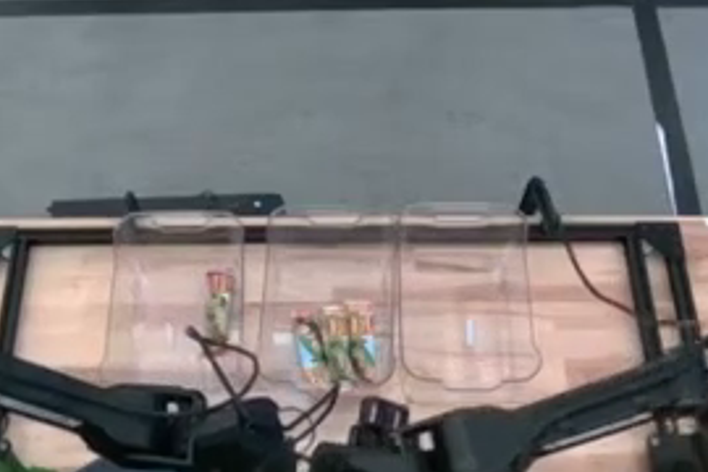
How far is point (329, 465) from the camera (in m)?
0.76
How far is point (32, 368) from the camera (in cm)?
73.3
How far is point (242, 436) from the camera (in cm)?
79.9
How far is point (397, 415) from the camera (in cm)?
89.4
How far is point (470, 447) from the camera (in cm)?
71.5
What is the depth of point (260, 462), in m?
0.89
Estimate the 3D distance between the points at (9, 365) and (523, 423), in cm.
44.1
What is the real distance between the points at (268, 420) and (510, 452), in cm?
25.0
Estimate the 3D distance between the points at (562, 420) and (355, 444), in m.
0.27
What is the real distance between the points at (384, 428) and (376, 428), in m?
0.01
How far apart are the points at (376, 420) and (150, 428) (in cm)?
23.6
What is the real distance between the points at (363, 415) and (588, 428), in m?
0.27
